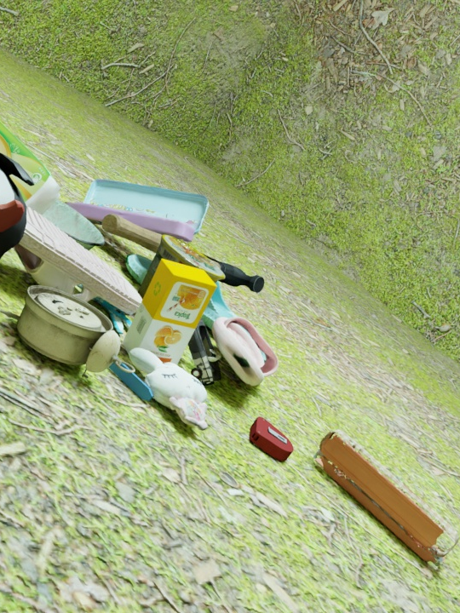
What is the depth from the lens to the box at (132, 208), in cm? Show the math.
Edge pixels: (71, 202), (200, 228)
Real size parallel to the image plane ≈ 21.4 cm
Apparent size = √((200 - 71)² + (228 - 202)²) = 132 px
Focal length ≈ 780 px
Depth = focal length × real size / apparent size = 780 × 21.4 / 132 = 126.5 cm
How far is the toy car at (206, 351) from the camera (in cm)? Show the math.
Edge pixels: (201, 324), (207, 385)
Real size parallel to the image plane ≈ 7.7 cm
Apparent size = √((207 - 201)² + (385 - 324)²) = 61 px
Depth = focal length × real size / apparent size = 780 × 7.7 / 61 = 98.5 cm
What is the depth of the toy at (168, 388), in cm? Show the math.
Edge pixels: (128, 352), (206, 412)
Real size parallel to the image plane ≈ 10.6 cm
Apparent size = √((206 - 128)² + (412 - 352)²) = 98 px
Depth = focal length × real size / apparent size = 780 × 10.6 / 98 = 84.4 cm
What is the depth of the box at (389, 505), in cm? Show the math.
Edge pixels: (321, 440), (446, 553)
Real size parallel to the image plane ≈ 19.7 cm
Apparent size = √((446 - 321)² + (553 - 440)²) = 169 px
Depth = focal length × real size / apparent size = 780 × 19.7 / 169 = 90.9 cm
